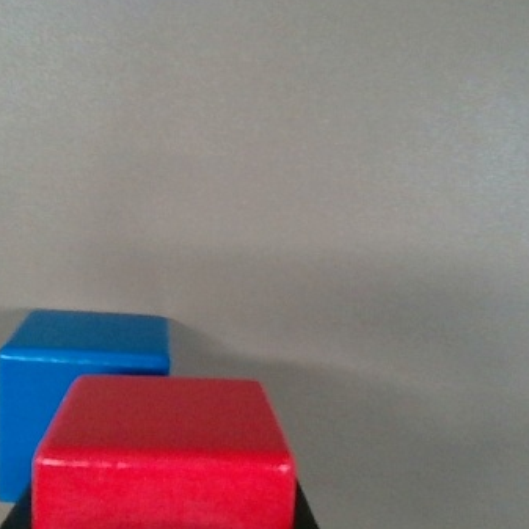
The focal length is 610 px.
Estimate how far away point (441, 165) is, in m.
0.217
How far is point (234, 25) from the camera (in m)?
0.202
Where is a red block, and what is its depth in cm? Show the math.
Position in the image: (164, 476)
Edges: (33, 516), (292, 516)
Apparent size = 292 − 33 = 259 px
Physical size ≈ 5.1 cm
Distance from the camera = focal length × physical size / apparent size = 610 × 5.1 / 259 = 12.0 cm
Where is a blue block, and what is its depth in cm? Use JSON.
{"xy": [55, 347], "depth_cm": 17.7}
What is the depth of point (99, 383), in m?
0.154
